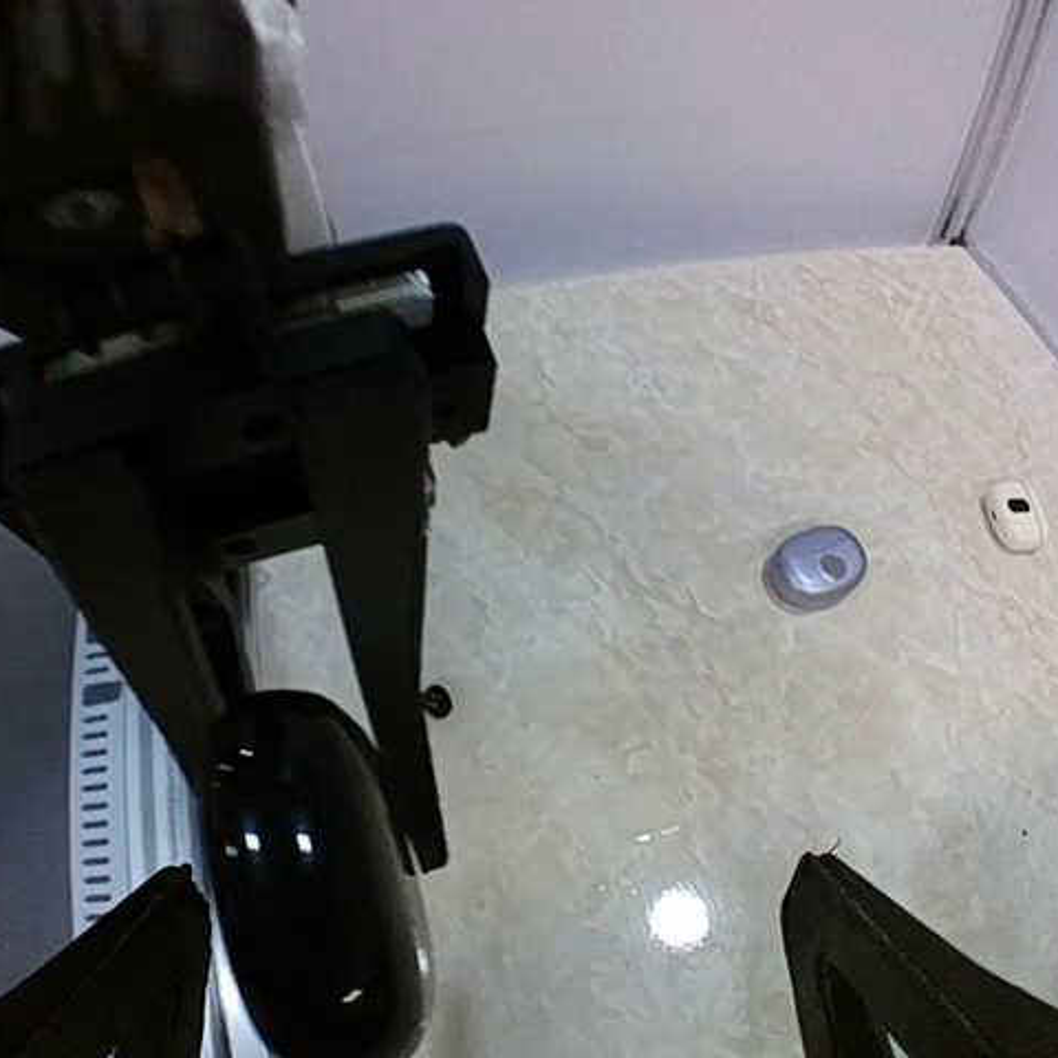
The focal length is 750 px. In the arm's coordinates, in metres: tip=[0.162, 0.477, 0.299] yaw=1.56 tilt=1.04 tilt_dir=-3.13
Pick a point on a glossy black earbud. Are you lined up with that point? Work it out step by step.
Glossy black earbud: at (311, 871)
Where the gripper would land if lowered straight down: (523, 966)
Gap right in the image ~ -0.020 m
Gap up in the image ~ 0.003 m
Image right, in the arm's axes = (cos(yaw), sin(yaw)) = (cos(1.56), sin(1.56)) = (0.011, 1.000)
Image up, in the arm's axes = (-sin(yaw), cos(yaw)) = (-1.000, 0.011)
Move = gap right * image right + gap up * image up = -0.020 * (0.011, 1.000) + 0.003 * (-1.000, 0.011) = (-0.003, -0.020) m
New position = tip + move = (0.162, 0.477) + (-0.003, -0.020) = (0.159, 0.457) m
Distance to move = sqrt((-0.003)**2 + (-0.020)**2) = 0.02022 m
Lined up (within 0.02 m)? 0.02022 >= 0.02, so no
